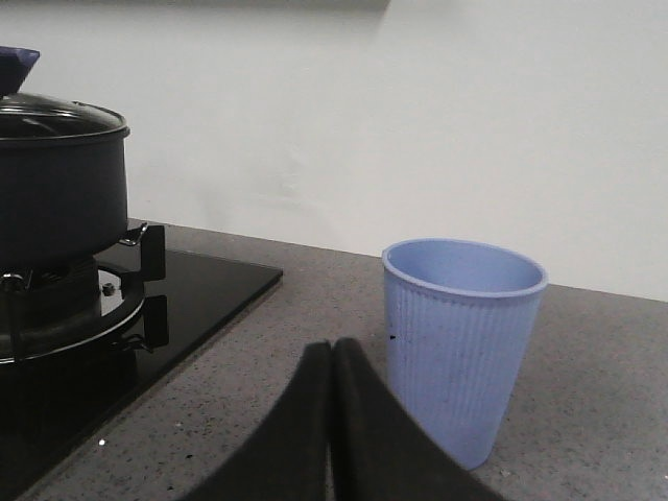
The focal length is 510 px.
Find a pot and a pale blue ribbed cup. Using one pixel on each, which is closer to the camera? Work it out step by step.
Pot: at (64, 190), depth: about 33.9 cm
Pale blue ribbed cup: at (462, 300), depth: about 23.4 cm
Comparison: 23.4 < 33.9
Answer: pale blue ribbed cup
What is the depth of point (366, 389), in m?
0.085
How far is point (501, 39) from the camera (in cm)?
51.3
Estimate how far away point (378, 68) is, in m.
0.551
